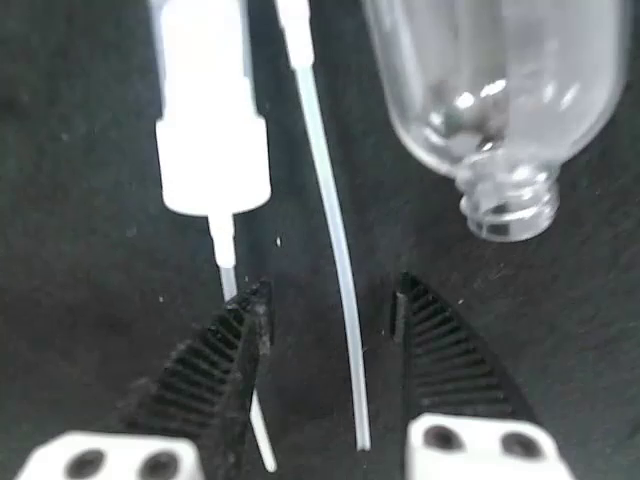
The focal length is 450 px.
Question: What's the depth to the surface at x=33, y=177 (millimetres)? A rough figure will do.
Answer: Depth: 107 millimeters.

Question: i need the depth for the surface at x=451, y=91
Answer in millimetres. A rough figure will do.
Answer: The camera is 100 millimeters from the surface at x=451, y=91.

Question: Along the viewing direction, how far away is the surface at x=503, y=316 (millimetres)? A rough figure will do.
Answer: Depth: 148 millimeters.

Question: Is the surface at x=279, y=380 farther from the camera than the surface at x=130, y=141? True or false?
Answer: True.

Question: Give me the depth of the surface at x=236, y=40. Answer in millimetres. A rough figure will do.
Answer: The surface at x=236, y=40 sits about 89 millimeters away.

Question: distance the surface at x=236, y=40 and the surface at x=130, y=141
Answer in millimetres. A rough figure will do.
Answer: Approximately 36 millimeters.

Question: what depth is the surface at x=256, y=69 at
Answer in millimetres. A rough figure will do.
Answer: Somewhere near 104 millimeters.

